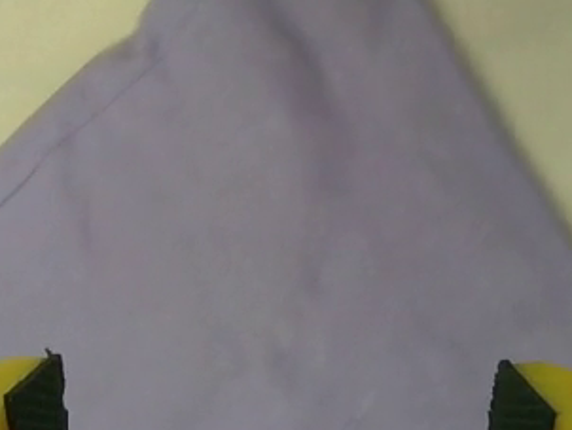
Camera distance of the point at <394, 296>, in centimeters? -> 18.4
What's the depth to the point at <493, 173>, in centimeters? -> 17.0
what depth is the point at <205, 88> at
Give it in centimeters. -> 20.8
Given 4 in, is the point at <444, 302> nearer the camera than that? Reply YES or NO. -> NO.
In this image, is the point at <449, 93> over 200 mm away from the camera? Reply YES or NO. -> NO.
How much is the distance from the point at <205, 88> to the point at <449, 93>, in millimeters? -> 70
